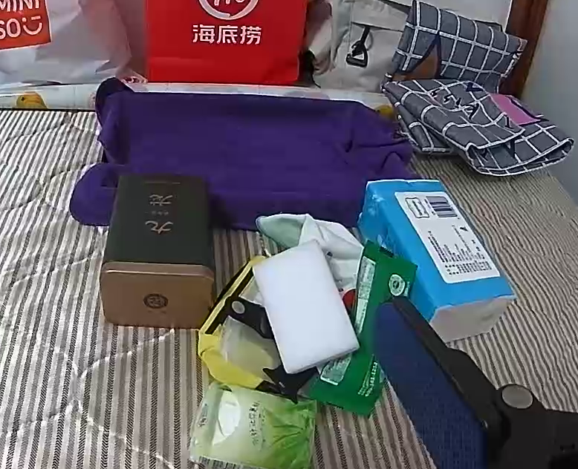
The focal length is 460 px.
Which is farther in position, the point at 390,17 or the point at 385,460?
the point at 390,17

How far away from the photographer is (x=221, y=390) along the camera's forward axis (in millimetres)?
291

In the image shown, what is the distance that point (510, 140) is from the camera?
60.9 centimetres

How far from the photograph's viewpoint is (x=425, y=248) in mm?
376

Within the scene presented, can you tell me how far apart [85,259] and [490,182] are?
1.705ft

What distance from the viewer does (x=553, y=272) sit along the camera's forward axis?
0.48 meters

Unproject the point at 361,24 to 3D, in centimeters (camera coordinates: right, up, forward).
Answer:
(12.0, 30.4, 62.5)

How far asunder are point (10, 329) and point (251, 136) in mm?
365

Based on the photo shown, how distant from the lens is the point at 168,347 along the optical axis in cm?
33.3

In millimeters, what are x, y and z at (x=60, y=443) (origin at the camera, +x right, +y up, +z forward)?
(-142, -147, 256)

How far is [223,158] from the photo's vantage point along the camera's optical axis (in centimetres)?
51.6

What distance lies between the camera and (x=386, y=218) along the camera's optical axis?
1.340ft

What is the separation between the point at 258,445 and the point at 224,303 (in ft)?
0.36

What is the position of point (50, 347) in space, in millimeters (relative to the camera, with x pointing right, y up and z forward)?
(-174, -92, 306)

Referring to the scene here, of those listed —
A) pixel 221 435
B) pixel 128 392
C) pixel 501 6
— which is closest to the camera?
pixel 221 435

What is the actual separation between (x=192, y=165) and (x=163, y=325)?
0.703ft

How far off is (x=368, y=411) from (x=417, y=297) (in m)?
0.10

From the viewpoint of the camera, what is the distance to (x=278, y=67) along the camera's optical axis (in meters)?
0.64

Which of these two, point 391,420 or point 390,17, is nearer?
point 391,420

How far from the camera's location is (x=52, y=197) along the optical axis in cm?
42.3

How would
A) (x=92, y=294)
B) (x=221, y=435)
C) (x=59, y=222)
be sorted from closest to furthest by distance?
(x=221, y=435)
(x=92, y=294)
(x=59, y=222)

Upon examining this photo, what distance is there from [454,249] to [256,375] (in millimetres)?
198

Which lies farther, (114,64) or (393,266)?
(114,64)
